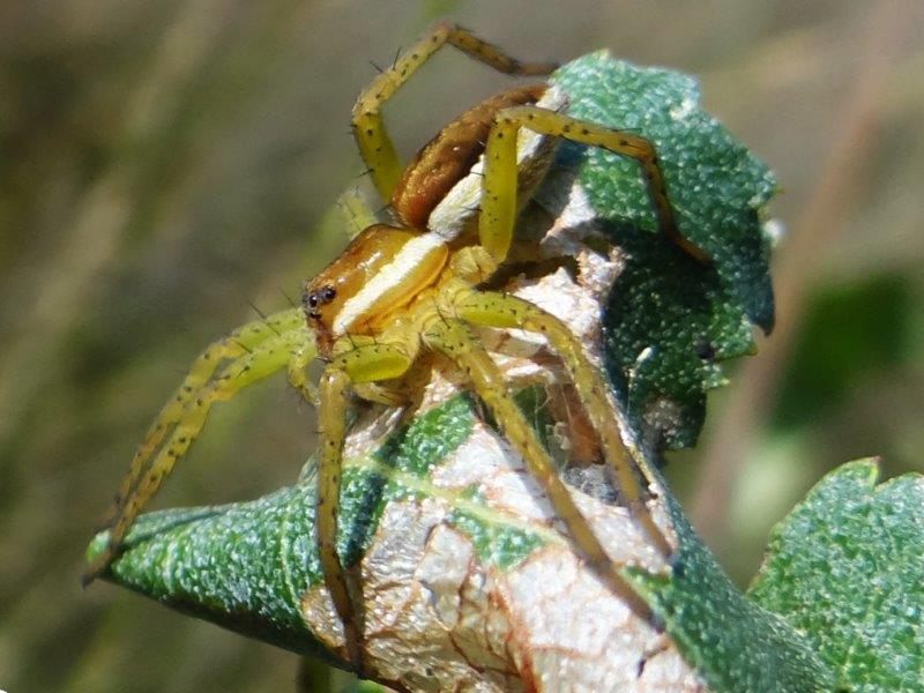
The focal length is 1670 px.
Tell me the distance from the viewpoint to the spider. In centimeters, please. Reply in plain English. The range from the camera to the spider is 6.0 cm.
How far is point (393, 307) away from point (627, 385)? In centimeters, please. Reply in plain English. The direct distance between point (393, 307) and point (627, 385) works out to 1.0 cm.
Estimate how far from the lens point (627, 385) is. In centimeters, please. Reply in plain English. Point (627, 385) appears at a camera distance of 5.7 cm.
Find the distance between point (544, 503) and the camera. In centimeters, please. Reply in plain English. Judging by eye, point (544, 503) is 5.0 cm from the camera.
